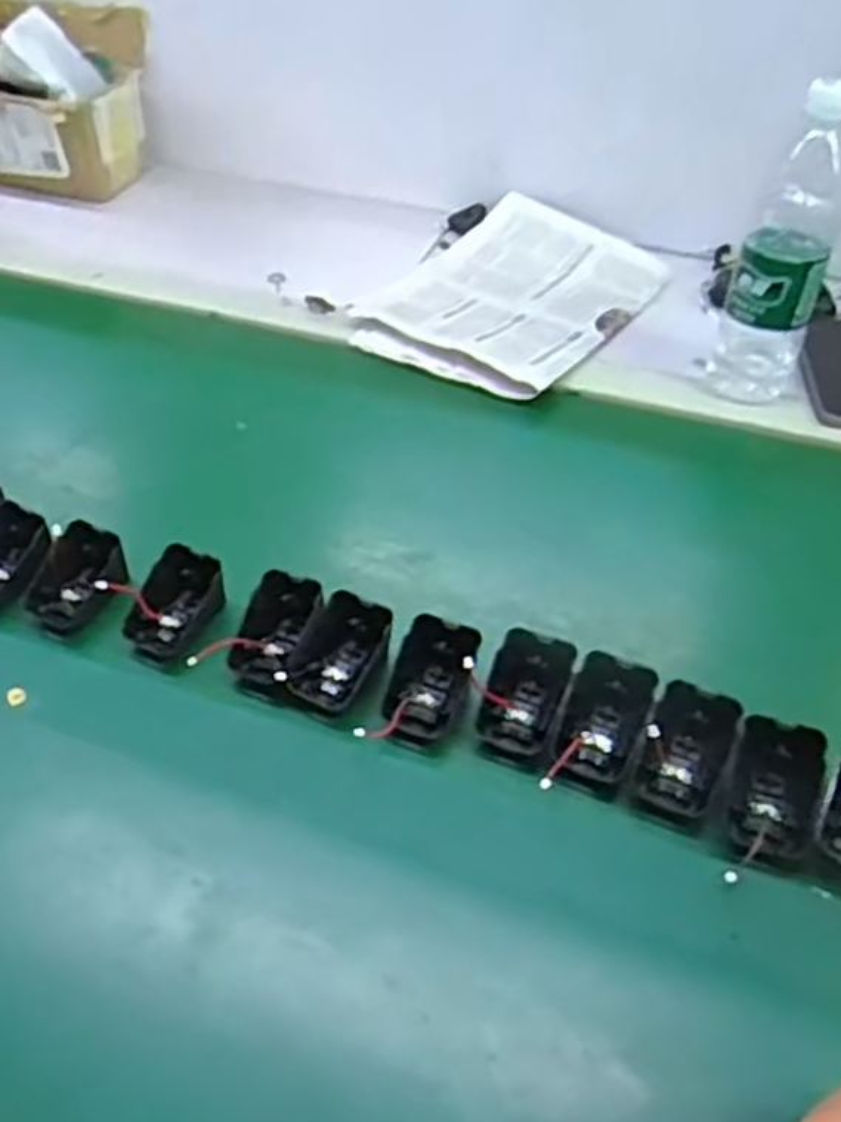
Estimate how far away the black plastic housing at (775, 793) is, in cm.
51.2
